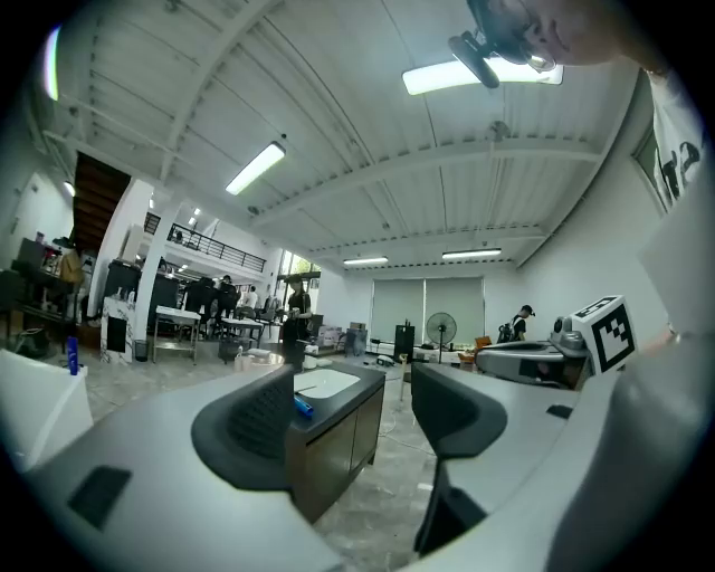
far object point x=221, y=321 vs point x=297, y=228: Point x=297, y=228
point x=368, y=132 distance from lens: 1.53 meters
distance point x=221, y=321 to point x=303, y=210: 2.79 meters
measured distance point x=368, y=132 to point x=297, y=228: 2.84 meters
